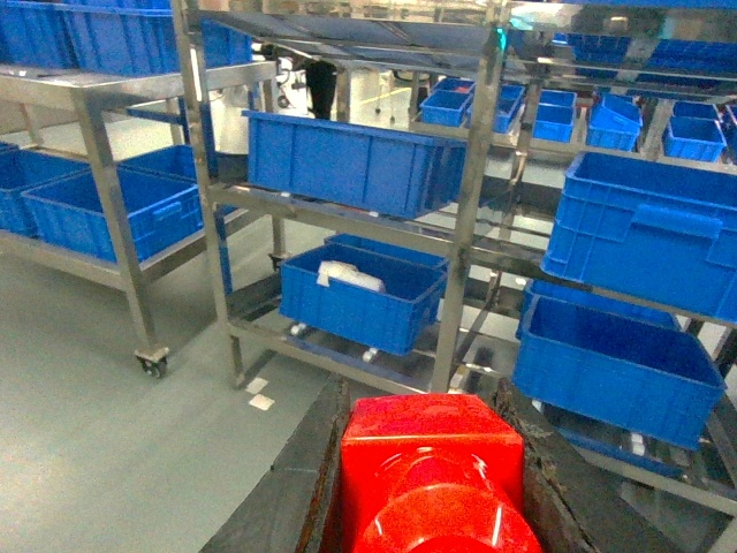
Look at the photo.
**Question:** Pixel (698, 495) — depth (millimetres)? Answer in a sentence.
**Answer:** Measured from the camera, pixel (698, 495) is 955 mm away.

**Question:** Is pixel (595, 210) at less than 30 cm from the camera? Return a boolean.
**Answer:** false

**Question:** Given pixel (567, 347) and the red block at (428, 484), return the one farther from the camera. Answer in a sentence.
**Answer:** Between pixel (567, 347) and the red block at (428, 484), the object deeper in the scene is pixel (567, 347).

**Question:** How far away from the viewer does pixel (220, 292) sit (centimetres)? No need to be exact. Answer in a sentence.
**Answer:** From where the picture was taken, pixel (220, 292) is about 128 cm away.

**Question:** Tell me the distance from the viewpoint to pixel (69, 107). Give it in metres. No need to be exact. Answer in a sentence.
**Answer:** The estimated depth of pixel (69, 107) from the camera is 1.08 m.

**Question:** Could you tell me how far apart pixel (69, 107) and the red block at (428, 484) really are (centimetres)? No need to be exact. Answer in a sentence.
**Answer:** As the crow flies, pixel (69, 107) to the red block at (428, 484) is 132 cm.

